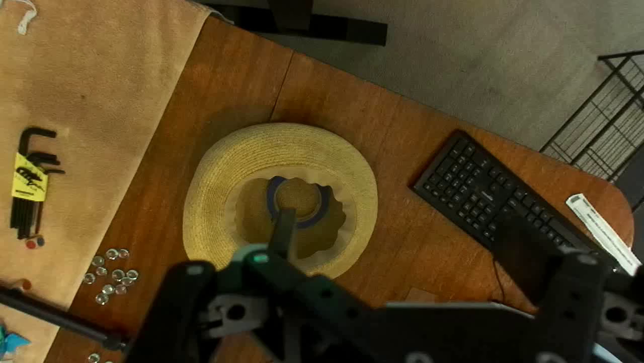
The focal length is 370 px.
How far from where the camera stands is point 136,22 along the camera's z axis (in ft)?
1.922

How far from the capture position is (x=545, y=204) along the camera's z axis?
69.4 centimetres

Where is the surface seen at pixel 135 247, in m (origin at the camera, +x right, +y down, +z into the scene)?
(-0.347, 0.118, 0.675)

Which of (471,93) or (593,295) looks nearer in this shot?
(593,295)

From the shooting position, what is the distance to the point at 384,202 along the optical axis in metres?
0.682

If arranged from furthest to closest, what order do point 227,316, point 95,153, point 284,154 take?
point 95,153, point 284,154, point 227,316

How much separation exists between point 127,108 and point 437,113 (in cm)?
53.1

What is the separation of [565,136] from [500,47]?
1.473 ft

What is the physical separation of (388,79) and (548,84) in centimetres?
62.4

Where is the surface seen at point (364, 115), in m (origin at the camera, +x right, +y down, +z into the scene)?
(0.069, -0.118, 0.645)

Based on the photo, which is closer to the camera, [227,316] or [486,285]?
[227,316]

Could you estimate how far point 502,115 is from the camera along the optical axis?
1.437m

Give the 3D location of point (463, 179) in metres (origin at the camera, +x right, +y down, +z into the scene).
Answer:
(0.248, -0.006, 0.663)

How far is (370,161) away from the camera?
2.177 ft

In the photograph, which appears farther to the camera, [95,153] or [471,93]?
[471,93]

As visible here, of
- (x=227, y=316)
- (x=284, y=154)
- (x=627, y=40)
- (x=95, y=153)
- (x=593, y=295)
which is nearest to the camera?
(x=593, y=295)

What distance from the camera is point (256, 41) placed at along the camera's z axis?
23.86 inches

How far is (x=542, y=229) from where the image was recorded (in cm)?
69.9

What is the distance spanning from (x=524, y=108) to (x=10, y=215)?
5.179 ft

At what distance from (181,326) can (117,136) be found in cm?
63.6

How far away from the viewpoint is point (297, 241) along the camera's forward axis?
2.157ft

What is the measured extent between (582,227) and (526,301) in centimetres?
18.3

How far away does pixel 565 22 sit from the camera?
136.3cm
